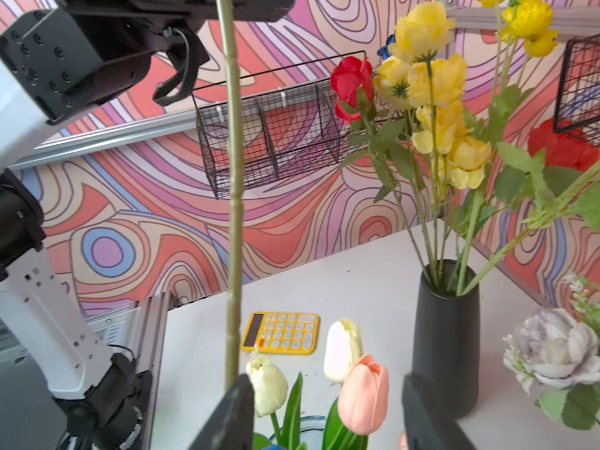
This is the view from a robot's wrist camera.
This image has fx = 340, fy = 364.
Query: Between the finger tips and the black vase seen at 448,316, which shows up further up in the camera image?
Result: The black vase seen at 448,316.
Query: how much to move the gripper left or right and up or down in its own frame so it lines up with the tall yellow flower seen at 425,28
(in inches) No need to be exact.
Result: Right: 3 inches, then up: 3 inches.
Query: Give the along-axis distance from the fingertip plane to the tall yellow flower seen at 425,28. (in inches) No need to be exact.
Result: 9 inches.
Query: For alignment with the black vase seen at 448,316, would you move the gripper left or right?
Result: Right.
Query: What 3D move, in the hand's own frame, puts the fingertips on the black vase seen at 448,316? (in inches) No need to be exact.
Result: Right: 6 inches, then down: 9 inches, then forward: 10 inches.
